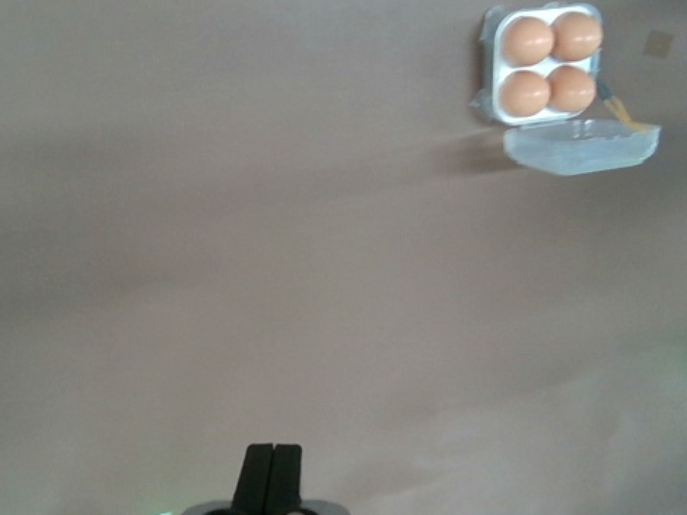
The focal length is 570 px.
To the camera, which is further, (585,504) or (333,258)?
(585,504)

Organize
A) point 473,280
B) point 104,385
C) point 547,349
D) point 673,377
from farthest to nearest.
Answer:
point 673,377 > point 547,349 > point 473,280 > point 104,385

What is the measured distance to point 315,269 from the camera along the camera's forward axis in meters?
0.578

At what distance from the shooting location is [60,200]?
484 mm

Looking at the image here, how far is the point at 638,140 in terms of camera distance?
46.0 centimetres

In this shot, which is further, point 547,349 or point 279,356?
point 547,349

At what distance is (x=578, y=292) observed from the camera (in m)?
0.682

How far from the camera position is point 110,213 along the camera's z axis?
501 mm

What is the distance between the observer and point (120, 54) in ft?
1.491

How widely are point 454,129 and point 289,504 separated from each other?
1.592 feet

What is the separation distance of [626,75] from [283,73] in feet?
1.156

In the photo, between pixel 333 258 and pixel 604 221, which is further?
pixel 604 221

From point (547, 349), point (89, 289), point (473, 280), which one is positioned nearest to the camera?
point (89, 289)

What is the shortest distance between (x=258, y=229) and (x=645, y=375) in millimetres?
561

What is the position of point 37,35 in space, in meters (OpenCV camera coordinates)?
(-0.243, -0.176, 0.433)

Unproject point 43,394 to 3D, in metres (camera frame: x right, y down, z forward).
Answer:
(-0.303, 0.139, 0.549)

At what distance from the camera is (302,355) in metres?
0.614

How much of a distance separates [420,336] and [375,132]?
240 millimetres

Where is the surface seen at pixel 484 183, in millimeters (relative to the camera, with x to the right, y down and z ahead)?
(145, -76, 592)

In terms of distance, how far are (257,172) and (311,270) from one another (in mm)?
117

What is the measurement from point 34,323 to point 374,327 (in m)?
0.344

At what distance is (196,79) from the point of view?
0.478 m

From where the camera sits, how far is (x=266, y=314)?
1.912ft
